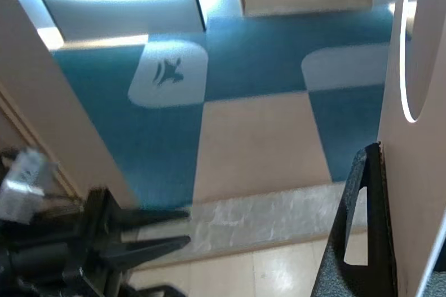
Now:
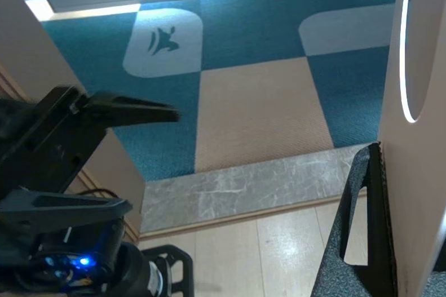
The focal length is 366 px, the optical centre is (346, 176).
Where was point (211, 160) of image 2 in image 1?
[209, 191]
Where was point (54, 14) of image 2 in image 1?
[64, 44]
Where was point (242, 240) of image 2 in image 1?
[237, 275]
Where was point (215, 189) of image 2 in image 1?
[212, 221]
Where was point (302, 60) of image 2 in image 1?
[303, 94]
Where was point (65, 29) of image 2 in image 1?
[74, 58]
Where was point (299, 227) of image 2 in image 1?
[295, 262]
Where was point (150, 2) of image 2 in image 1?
[158, 35]
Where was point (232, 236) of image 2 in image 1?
[227, 270]
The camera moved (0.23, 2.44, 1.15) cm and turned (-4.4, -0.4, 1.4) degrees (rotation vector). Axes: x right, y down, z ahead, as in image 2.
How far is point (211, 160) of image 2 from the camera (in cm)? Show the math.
Same point in image 1: (209, 191)
Lens distortion: small
Corrected for the turn = (209, 191) rotated by (4.4, 0.4, -1.4) degrees = (212, 166)
Shift in y = 166 - 160 = 6 px, too small to triangulate
Depth ≈ 136.7 cm
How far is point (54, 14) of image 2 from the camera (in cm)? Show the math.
Same point in image 1: (64, 44)
Lens distortion: small
Corrected for the turn = (64, 44) rotated by (4.4, 0.4, -1.4) degrees = (56, 19)
Shift in y = 19 - 14 = 5 px, too small to triangulate
Depth ≈ 215.2 cm
